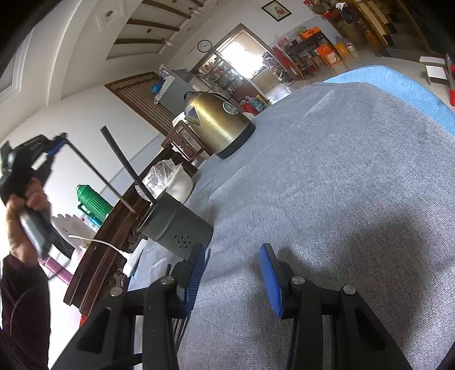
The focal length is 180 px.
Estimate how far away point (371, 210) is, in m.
0.100
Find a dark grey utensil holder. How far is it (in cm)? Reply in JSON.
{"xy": [168, 222], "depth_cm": 23.4}
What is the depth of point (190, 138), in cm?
158.8
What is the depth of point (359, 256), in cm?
9.2
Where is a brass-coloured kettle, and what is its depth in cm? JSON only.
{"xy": [218, 123], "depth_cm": 45.0}
